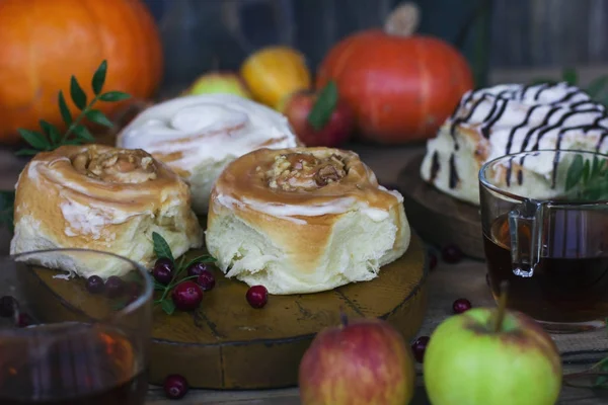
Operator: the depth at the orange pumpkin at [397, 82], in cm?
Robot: 108.1 cm or so.
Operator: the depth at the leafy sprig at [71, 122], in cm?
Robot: 90.9 cm or so.
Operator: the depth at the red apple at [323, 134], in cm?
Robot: 105.3 cm or so.
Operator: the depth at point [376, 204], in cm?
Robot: 80.4 cm or so.
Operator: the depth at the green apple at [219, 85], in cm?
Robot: 112.7 cm or so.
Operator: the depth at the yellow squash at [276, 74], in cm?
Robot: 114.6 cm or so.
